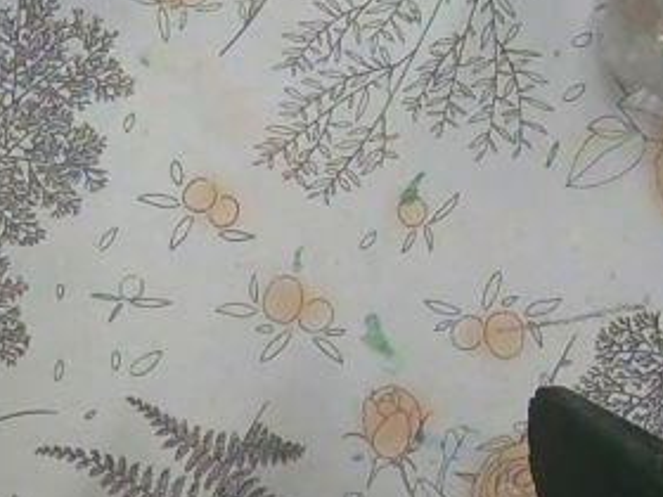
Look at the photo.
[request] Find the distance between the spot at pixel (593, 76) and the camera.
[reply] 268 millimetres
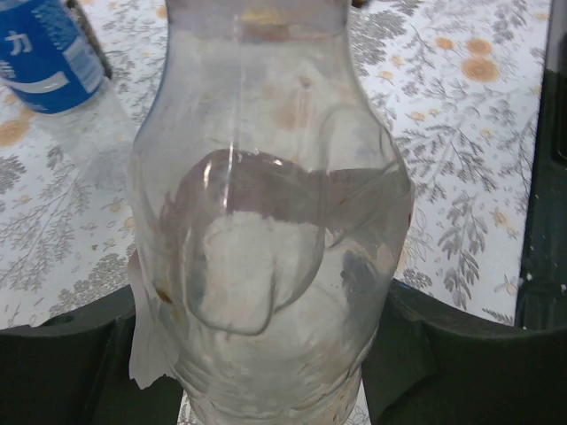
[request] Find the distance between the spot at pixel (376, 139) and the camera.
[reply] 347 millimetres
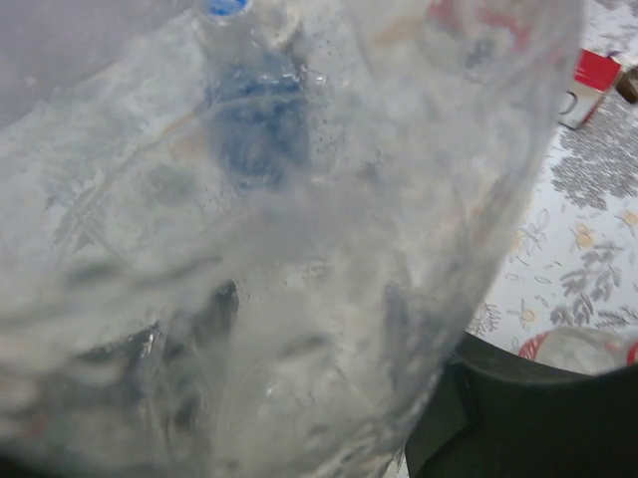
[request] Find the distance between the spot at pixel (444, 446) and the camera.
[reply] 93 millimetres
